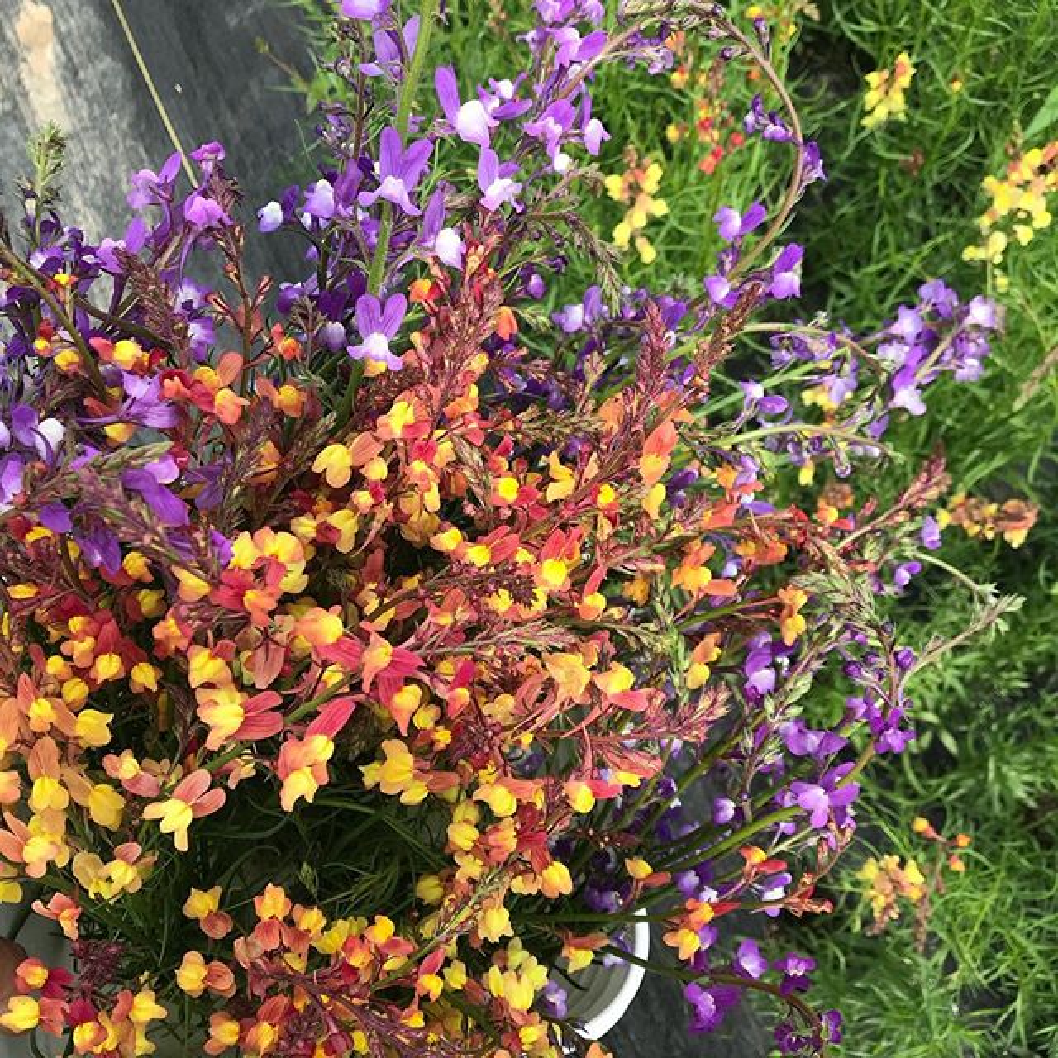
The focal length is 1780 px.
longer object the cluster of yellow blooms seen at (x=1015, y=207) vs the purple flower seen at (x=399, y=172)	the cluster of yellow blooms
distance from camera to the cluster of yellow blooms seen at (x=1015, y=207)	104.3 cm
width of the yellow flower seen at (x=886, y=93)	2.8 cm
the cluster of yellow blooms seen at (x=1015, y=207) - width	4.4 cm
distance from camera to the purple flower seen at (x=399, y=172)	62.5 cm
nearest pick (the white container seen at (x=609, y=987), the yellow flower seen at (x=886, y=93))	the white container
length estimate for the yellow flower seen at (x=886, y=93)	5.0 cm
